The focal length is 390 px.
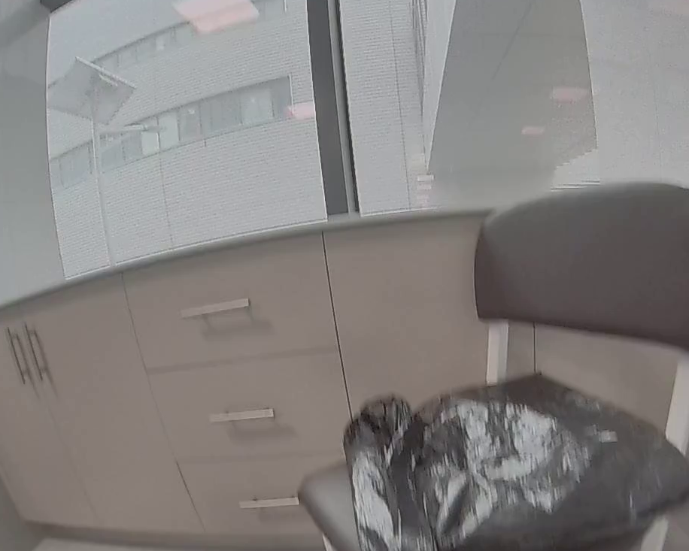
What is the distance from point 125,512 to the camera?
89.2 cm

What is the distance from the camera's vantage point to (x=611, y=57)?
963mm

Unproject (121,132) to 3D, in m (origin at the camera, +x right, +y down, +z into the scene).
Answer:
(-0.817, -0.545, 1.369)

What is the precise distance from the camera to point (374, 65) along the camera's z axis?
1.20m

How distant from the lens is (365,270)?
28.03 inches

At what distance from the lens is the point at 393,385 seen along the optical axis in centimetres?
72.7

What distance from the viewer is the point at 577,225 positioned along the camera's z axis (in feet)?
1.51

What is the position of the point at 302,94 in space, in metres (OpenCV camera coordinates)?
(-0.144, -0.578, 1.245)

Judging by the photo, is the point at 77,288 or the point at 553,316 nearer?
the point at 553,316

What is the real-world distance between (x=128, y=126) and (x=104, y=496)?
3.973ft

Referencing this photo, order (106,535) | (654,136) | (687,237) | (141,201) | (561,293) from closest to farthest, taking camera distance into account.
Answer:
(687,237)
(561,293)
(654,136)
(106,535)
(141,201)

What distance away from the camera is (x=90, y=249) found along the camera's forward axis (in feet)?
4.74

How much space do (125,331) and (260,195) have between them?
66.5 centimetres

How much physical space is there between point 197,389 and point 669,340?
2.775 ft

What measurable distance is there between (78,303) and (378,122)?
37.35 inches

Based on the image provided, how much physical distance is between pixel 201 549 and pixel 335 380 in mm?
711

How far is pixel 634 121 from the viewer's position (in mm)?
886

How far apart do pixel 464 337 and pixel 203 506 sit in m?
0.75

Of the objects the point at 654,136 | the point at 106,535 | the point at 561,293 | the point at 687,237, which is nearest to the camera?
the point at 687,237

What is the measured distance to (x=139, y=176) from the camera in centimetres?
138.2

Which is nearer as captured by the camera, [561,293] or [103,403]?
[561,293]

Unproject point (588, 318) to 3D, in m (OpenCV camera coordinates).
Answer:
(0.313, 0.043, 0.437)
